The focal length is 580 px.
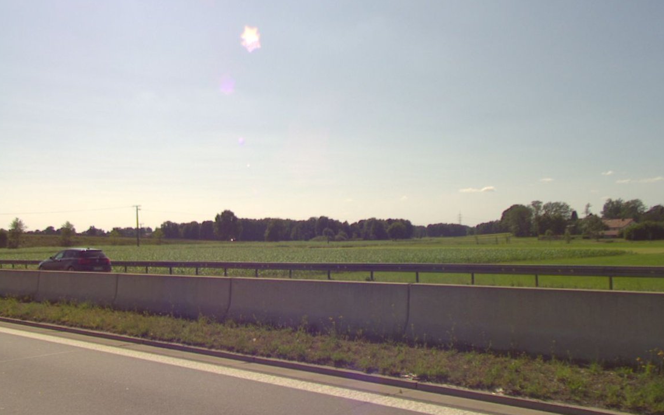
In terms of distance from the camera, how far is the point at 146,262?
23676 millimetres

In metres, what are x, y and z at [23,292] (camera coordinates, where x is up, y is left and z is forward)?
(-2.14, 8.13, 14.46)

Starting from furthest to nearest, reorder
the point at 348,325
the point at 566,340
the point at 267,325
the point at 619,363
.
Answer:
the point at 267,325 → the point at 348,325 → the point at 566,340 → the point at 619,363

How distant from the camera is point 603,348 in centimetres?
671

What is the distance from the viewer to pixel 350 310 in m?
8.66

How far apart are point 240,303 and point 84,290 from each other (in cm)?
500

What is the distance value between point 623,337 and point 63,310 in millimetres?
10578

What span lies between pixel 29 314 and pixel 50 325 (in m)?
1.27

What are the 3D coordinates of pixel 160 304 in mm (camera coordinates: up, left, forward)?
(-1858, 3400, 11127)

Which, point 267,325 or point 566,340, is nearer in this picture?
point 566,340

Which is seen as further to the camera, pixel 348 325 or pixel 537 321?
pixel 348 325

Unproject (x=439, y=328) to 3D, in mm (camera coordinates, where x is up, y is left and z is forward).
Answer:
(-1558, -1398, 7820)

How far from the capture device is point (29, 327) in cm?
1137

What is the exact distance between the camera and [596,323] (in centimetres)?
685

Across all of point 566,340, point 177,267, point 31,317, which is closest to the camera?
point 566,340

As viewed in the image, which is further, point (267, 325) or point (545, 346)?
point (267, 325)

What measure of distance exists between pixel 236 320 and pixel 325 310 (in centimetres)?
169

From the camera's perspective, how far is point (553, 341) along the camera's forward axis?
7.02 m

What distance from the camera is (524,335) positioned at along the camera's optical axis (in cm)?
717

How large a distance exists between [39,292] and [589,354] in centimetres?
1258

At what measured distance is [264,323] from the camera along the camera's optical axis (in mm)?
9441

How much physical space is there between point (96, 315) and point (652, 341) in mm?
9498

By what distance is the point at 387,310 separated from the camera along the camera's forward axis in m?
8.33
